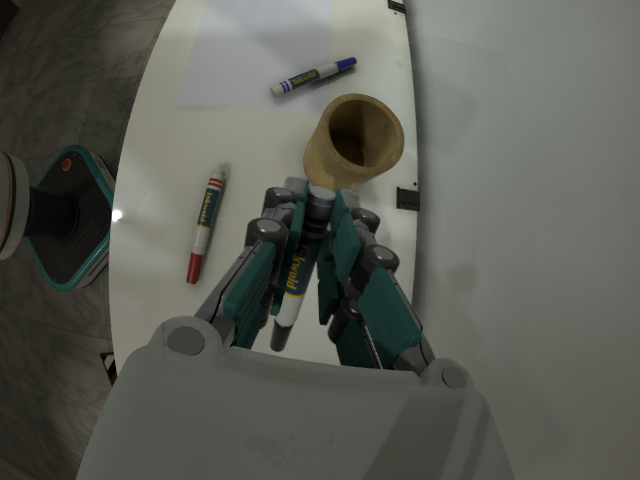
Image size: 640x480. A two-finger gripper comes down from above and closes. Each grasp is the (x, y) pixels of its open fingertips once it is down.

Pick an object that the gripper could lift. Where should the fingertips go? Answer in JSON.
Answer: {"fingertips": [[308, 67], [322, 86]]}

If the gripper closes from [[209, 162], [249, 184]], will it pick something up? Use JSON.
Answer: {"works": false, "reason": "off_balance"}

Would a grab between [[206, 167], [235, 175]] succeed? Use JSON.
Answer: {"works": false, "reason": "off_balance"}

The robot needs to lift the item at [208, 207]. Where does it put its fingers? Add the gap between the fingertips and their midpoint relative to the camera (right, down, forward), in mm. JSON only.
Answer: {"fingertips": [[190, 222], [219, 229]], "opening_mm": 39, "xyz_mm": [-138, -17, 309]}

